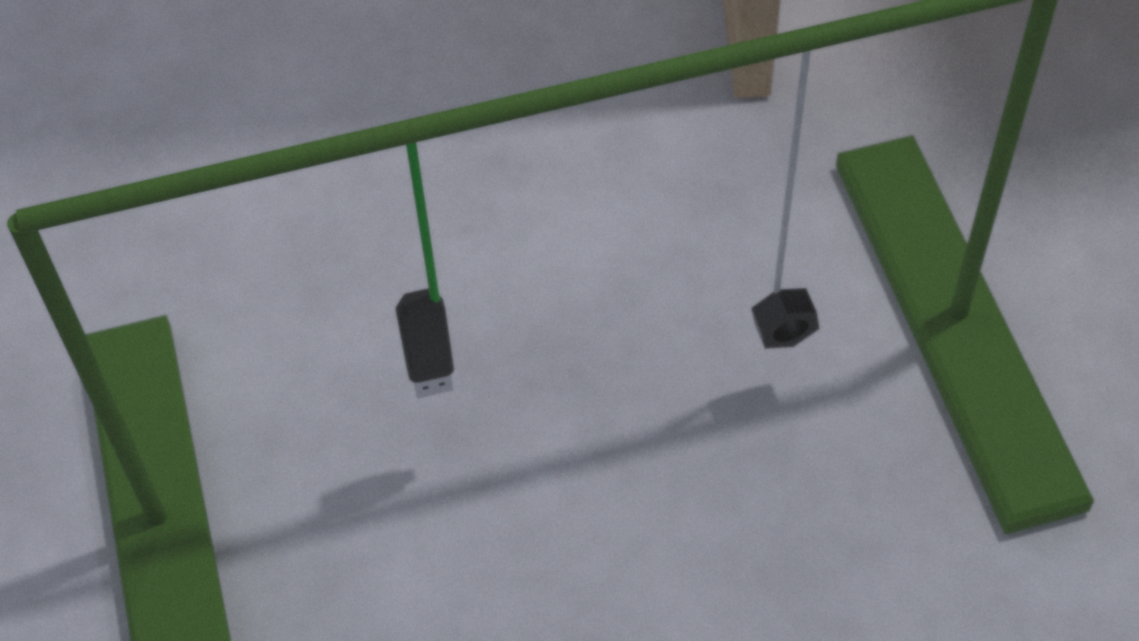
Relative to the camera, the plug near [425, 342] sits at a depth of 555 millimeters.
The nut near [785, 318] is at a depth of 588 millimeters.
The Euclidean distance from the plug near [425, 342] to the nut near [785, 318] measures 118 millimeters.
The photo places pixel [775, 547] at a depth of 602 millimeters.
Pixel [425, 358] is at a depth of 562 millimeters.
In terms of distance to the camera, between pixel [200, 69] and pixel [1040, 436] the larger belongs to pixel [200, 69].
